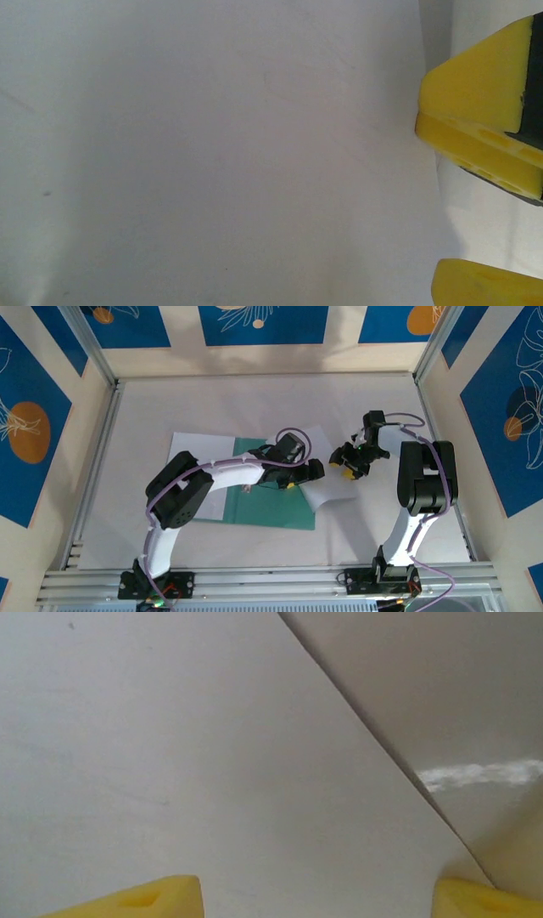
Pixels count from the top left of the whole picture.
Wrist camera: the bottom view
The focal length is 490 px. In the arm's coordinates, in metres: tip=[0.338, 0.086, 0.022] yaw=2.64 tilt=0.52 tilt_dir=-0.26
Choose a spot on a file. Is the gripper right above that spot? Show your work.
File: pixel (167, 738)
Spot straight below the gripper: (341, 865)
Offset right in the picture ≈ -0.044 m
Offset up in the picture ≈ 0.018 m
Picture right, in the arm's axes = (cos(yaw), sin(yaw)) = (cos(2.64), sin(2.64)) = (-0.877, 0.481)
Picture up, in the arm's axes = (-sin(yaw), cos(yaw)) = (-0.481, -0.877)
Move = offset right × picture right + offset up × picture up = -0.044 × (-0.877, 0.481) + 0.018 × (-0.481, -0.877) = (0.030, -0.037) m
Goal = tip + move = (0.338, 0.086) + (0.030, -0.037) = (0.368, 0.049) m
Length of the move = √(0.030² + (-0.037)²) = 0.048 m
Lined up (within 0.02 m)? 0.048 ≥ 0.02, so no
